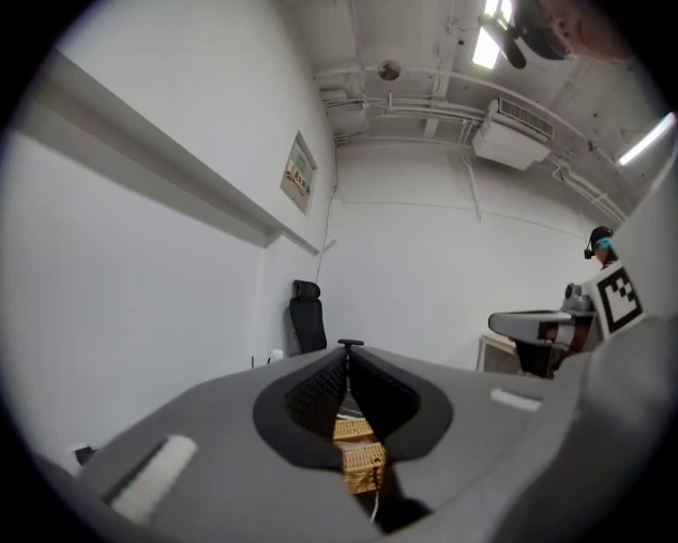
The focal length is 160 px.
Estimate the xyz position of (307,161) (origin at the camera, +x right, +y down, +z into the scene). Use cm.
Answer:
(-27.1, -95.7, 122.2)

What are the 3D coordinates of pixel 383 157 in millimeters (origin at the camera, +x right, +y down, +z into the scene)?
(555, -1407, 1709)

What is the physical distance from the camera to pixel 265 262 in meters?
1.023

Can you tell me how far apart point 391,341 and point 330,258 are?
1030mm

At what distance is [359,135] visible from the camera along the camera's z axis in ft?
5.273

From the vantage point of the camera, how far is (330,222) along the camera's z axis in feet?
5.662

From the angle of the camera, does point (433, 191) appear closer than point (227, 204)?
No

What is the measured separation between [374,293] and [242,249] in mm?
1190

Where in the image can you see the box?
(360,462)

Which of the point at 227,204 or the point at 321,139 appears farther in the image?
the point at 321,139

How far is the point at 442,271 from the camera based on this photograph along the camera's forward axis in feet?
4.675

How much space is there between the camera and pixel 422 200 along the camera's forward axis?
1.555 m

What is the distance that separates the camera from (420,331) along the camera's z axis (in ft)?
4.587

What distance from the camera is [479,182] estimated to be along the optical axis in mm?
1425

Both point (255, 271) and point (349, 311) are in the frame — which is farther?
point (349, 311)

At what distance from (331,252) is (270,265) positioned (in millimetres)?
785

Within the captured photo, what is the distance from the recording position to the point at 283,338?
113.6 centimetres

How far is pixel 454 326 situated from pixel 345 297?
112.6 cm
